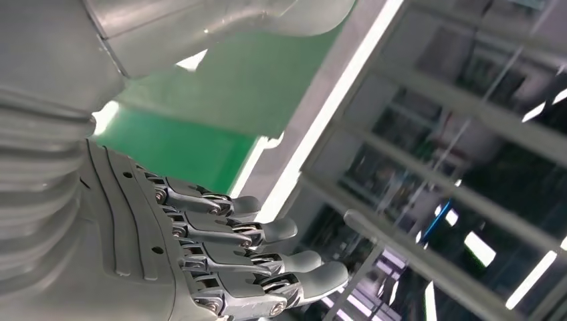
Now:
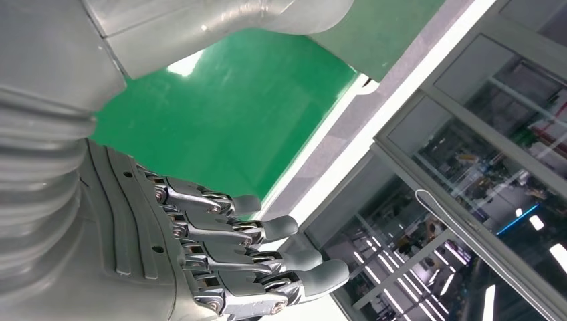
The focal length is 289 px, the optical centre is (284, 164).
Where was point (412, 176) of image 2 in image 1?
[340, 200]
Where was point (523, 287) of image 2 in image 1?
[450, 279]
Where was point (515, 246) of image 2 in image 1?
[438, 246]
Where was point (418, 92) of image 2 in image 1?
[331, 124]
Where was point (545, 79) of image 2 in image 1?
[426, 101]
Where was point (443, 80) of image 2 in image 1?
[351, 110]
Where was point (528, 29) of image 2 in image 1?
[405, 63]
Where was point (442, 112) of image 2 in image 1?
[353, 139]
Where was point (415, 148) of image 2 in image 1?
[339, 172]
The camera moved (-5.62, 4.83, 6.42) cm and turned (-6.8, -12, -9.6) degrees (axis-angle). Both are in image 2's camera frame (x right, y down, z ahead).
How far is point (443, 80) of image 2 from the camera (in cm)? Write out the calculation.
In image 1: (351, 110)
Lens distortion: small
With the camera's turn undone = (351, 110) rotated by (6.8, 12, 9.6) degrees = (434, 87)
Shift in x = 434 − 443 = -9 px, too small to triangulate
Depth by eye ≈ 252.2 cm
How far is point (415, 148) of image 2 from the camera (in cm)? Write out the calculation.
In image 1: (339, 172)
Lens distortion: small
With the camera's turn undone = (339, 172) rotated by (6.8, 12, 9.6) degrees = (406, 152)
Shift in x = 406 − 415 = -9 px, too small to triangulate
Depth by eye ≈ 265.0 cm
